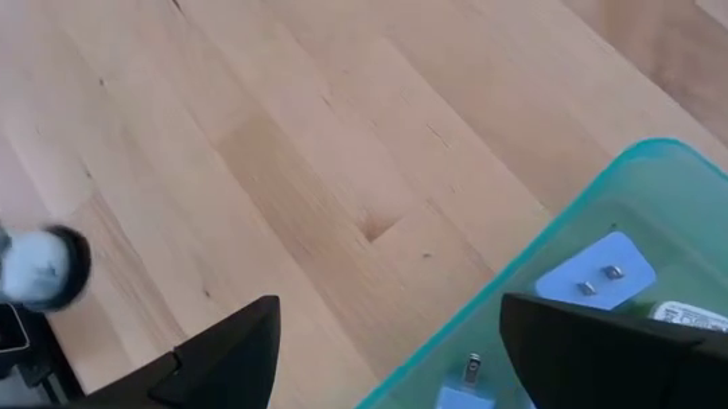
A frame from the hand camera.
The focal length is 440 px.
**Question:** Side offset from my fingertips to the green tray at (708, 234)? No need to be exact. Tell me briefly.
**Answer:** 181 mm to the right, roughly.

**Question:** If we only count the gripper's forward direction, how far is the green tray from the fingertips? No need to be exact. Tell me briefly.
**Answer:** About 126 mm along the axis.

